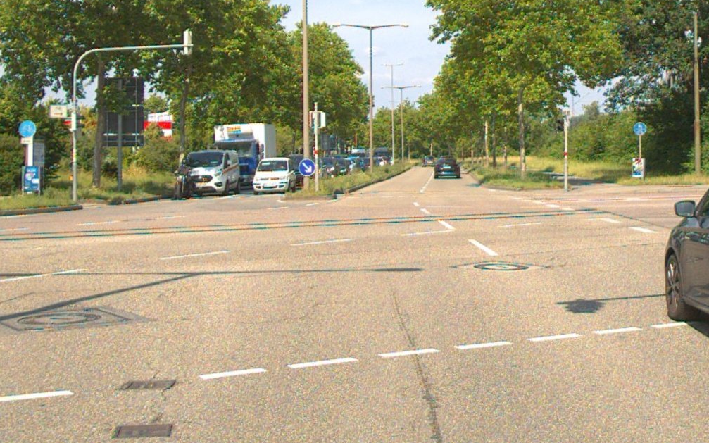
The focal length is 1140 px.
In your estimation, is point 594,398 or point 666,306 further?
point 666,306

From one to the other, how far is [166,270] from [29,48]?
101ft

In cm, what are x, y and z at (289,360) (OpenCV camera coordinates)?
(-46, 95, 832)

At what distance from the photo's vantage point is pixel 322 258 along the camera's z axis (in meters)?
15.9

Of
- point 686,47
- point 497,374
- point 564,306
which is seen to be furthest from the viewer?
point 686,47

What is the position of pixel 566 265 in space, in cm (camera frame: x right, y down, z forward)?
(277, 55, 1475)

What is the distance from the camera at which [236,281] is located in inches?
520

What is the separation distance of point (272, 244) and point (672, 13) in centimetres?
4562

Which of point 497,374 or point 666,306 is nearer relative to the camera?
point 497,374

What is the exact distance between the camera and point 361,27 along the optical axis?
258 ft

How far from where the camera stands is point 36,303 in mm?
11611

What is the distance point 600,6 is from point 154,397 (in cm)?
5152

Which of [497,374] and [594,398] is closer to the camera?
[594,398]

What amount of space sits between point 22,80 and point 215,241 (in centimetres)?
3022

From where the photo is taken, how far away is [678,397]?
6.94 metres

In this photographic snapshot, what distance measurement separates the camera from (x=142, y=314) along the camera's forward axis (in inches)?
423

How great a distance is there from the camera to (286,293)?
39.5ft

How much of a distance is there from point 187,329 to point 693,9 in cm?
5399

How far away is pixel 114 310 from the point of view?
437 inches

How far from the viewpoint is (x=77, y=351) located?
881cm

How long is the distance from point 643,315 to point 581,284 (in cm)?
232

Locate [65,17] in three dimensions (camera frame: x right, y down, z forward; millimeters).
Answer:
(-12093, -8190, 48535)

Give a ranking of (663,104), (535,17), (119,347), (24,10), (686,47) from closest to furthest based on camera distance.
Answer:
(119,347) < (24,10) < (535,17) < (686,47) < (663,104)
